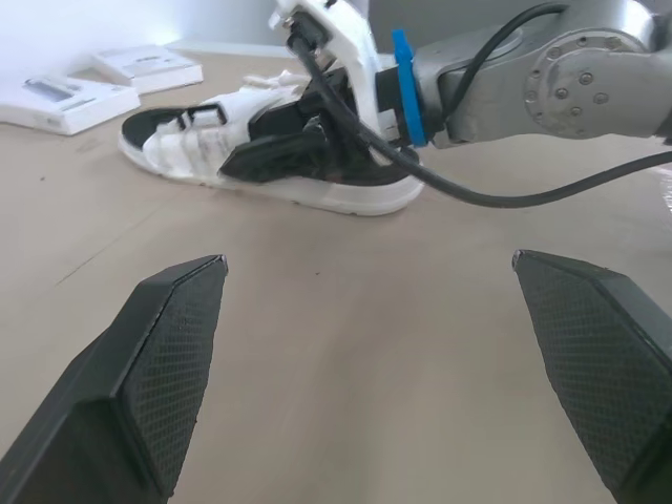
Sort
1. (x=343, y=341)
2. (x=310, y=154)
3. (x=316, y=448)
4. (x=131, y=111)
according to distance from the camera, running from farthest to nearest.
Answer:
(x=131, y=111) > (x=310, y=154) > (x=343, y=341) > (x=316, y=448)

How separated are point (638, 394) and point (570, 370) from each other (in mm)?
18

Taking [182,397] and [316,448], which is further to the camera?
[316,448]

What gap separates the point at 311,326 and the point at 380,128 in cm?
11.2

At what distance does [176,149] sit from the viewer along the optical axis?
0.976 feet

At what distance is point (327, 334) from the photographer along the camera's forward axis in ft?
0.662

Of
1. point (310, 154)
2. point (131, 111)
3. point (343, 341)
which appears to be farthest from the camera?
point (131, 111)

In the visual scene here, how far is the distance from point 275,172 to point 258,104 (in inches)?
1.91

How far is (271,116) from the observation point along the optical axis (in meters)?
0.253

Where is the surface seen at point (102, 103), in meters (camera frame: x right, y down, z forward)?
(-0.247, -0.155, 0.427)

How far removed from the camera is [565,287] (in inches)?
3.18

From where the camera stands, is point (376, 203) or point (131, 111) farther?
point (131, 111)

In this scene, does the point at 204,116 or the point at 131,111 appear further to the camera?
the point at 131,111

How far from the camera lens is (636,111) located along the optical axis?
18.9 cm

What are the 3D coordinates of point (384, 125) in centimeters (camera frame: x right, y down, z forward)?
(2.6, -6.9, 22.5)

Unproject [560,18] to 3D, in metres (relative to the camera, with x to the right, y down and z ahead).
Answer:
(0.105, -0.110, 0.193)

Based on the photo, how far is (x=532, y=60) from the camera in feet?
0.628

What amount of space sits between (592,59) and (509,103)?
1.54 inches

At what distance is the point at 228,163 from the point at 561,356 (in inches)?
9.11

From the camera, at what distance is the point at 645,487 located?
6.1 centimetres

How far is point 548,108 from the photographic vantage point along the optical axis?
0.201 m

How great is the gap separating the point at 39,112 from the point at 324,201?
332mm

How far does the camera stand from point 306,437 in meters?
0.160
